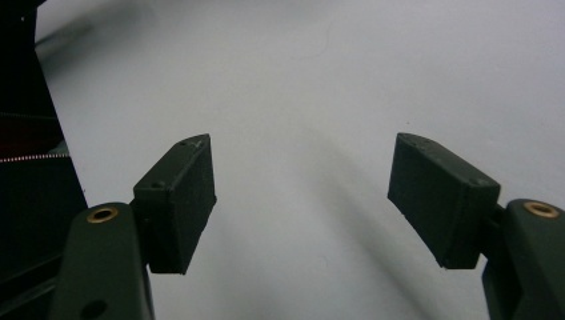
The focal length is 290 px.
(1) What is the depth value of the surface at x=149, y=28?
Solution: ~28.8 cm
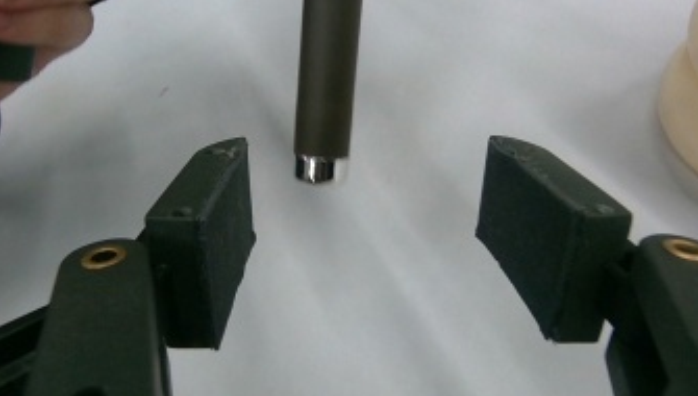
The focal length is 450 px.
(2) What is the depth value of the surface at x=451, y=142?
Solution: ~22.1 cm
